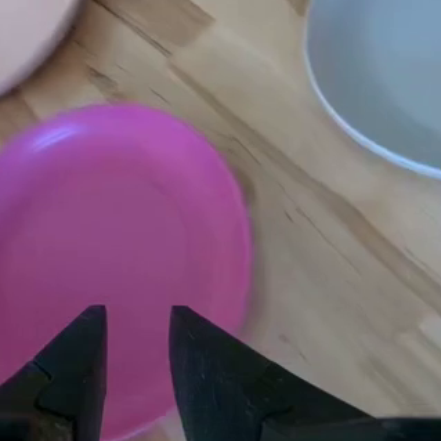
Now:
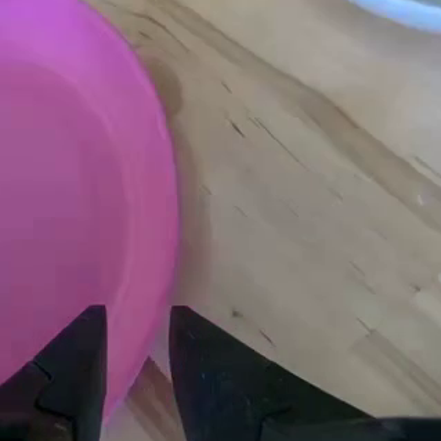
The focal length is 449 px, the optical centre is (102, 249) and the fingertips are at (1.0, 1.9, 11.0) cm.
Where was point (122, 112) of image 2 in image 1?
[214, 200]
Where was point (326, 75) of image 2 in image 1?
[350, 189]
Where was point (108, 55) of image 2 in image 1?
[206, 161]
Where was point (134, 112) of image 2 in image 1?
[223, 201]
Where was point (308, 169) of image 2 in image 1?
[335, 248]
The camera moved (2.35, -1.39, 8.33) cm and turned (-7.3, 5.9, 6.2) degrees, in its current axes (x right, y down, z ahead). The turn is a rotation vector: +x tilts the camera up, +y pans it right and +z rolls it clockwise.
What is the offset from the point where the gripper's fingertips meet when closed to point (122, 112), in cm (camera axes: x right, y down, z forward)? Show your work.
In image 1: (214, 200)
Lens distortion: small
With the camera's turn undone = (214, 200) rotated by (7.3, -5.9, -6.2) degrees = (159, 133)
Parallax in x = 159 − 122 = 37 px
Pixels from centre = 159 − 102 = 57 px
Depth = (focal length × move right − pixels from centre × move ahead) / parallax = (449 × 2.35 − 57 × 8.33) / 37 = (1055.15 − 474.81) / 37 = 580.34 / 37 = 15.7 cm
Right of the camera = (x − centre x) × depth / focal length = (122 − 102) × 15.7 / 449 = 0.7 cm
Down from the camera = (y − centre y) × depth / focal length = (112 − 249) × 15.7 / 449 = -4.8 cm
Offset = (right, down, depth) − fingertips = (0.7, -4.8, 15.7) − (1.0, 1.9, 11.0) = (-0.3, -6.7, 4.7) cm
Between the fingers? no
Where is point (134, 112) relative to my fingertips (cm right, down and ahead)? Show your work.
In image 1: (223, 201)
Lens distortion: small
With the camera's turn undone = (223, 201) rotated by (7.3, -5.9, -6.2) degrees = (168, 133)
Parallax in x = 168 − 134 = 34 px
Pixels from centre = 168 − 102 = 66 px
Depth = (focal length × move right − pixels from centre × move ahead) / parallax = (449 × 2.35 − 66 × 8.33) / 34 = (1055.15 − 549.78) / 34 = 505.37 / 34 = 14.9 cm
Right of the camera = (x − centre x) × depth / focal length = (134 − 102) × 14.9 / 449 = 1.1 cm
Down from the camera = (y − centre y) × depth / focal length = (112 − 249) × 14.9 / 449 = -4.5 cm
Offset = (right, down, depth) − fingertips = (1.1, -4.5, 14.9) − (1.0, 1.9, 11.0) = (0.1, -6.4, 3.9) cm
Between the fingers? no
